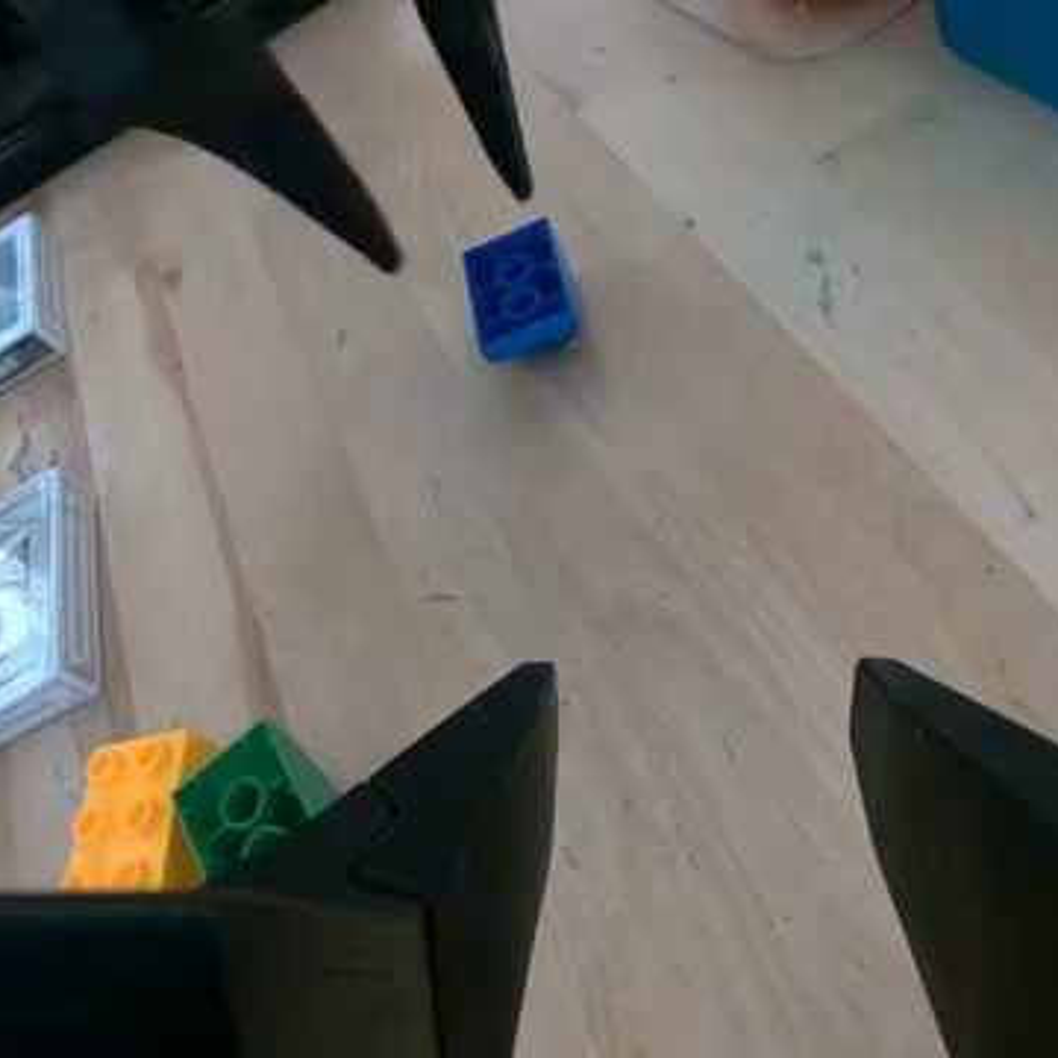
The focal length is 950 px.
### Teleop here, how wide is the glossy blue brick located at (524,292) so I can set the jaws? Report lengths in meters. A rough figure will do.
To grasp the glossy blue brick located at (524,292), the gripper must open about 0.03 m.

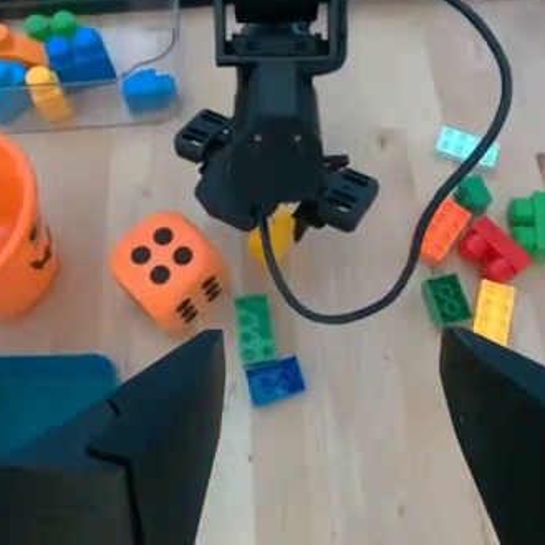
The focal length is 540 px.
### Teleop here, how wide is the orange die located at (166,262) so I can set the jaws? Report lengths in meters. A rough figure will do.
To grasp the orange die located at (166,262), the gripper must open about 0.10 m.

